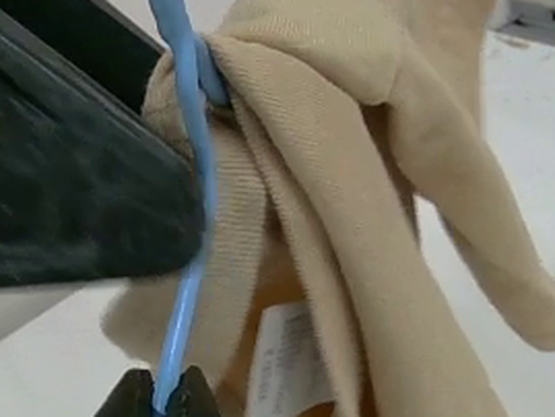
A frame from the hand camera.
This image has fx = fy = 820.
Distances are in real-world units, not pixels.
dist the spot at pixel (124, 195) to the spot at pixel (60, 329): 61.1 centimetres.
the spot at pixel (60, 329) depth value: 67.8 centimetres.
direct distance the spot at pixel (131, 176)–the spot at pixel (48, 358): 59.1 centimetres.
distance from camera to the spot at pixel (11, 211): 9.9 centimetres.
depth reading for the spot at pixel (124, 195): 9.9 centimetres.
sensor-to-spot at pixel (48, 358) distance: 65.1 centimetres.
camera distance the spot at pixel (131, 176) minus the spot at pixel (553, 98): -62.5 centimetres.
